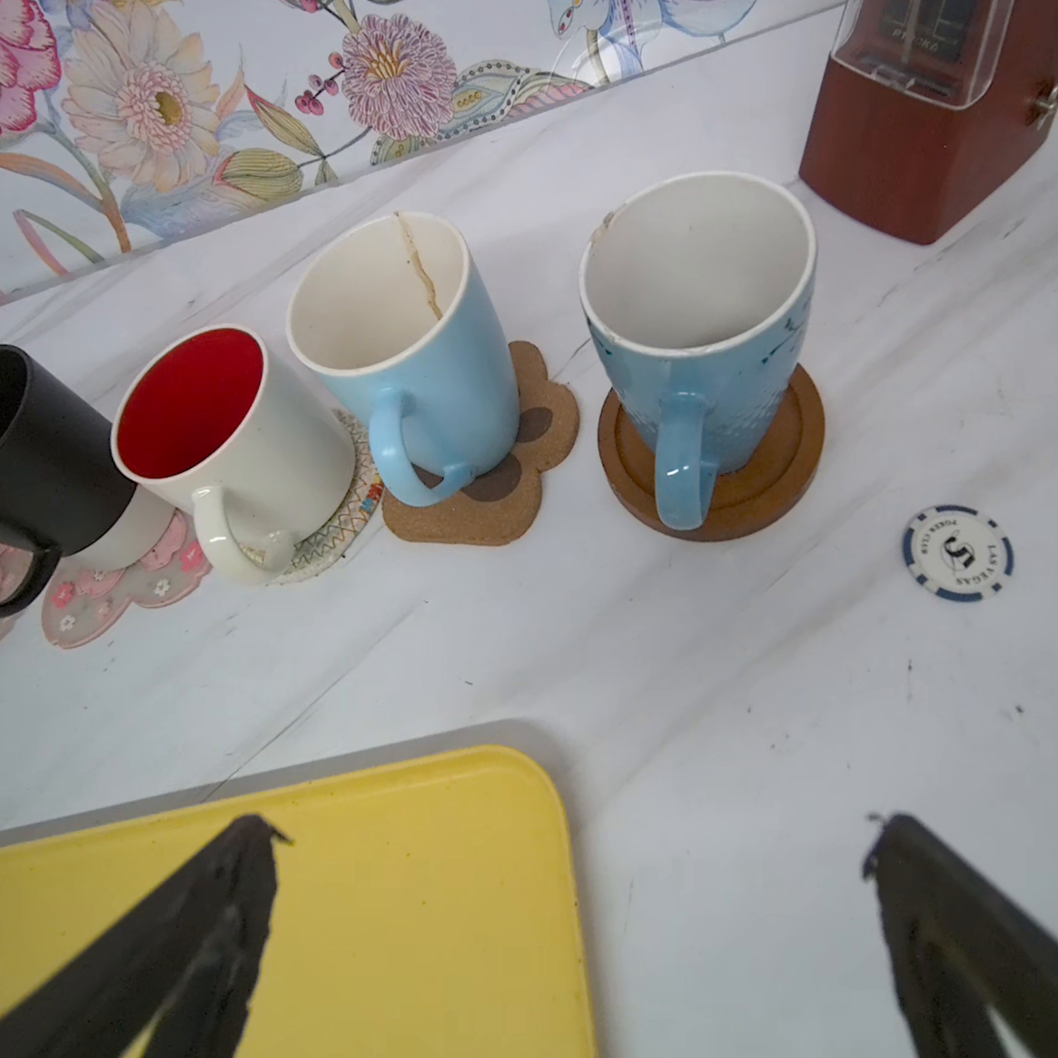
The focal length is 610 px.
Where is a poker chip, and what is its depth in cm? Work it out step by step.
Location: (955, 545)
Endpoints: (958, 505), (958, 600)
Size in pixels = 600 - 505 = 95 px
Actual size ≈ 3.9 cm
Depth = focal length × actual size / size in pixels = 610 × 3.9 / 95 = 25.0 cm
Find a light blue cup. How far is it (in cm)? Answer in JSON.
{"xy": [392, 321], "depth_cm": 30.2}
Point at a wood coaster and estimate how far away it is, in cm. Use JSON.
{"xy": [756, 492], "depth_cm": 28.1}
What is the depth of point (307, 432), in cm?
30.6
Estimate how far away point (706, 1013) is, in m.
0.213
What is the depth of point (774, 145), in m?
0.389
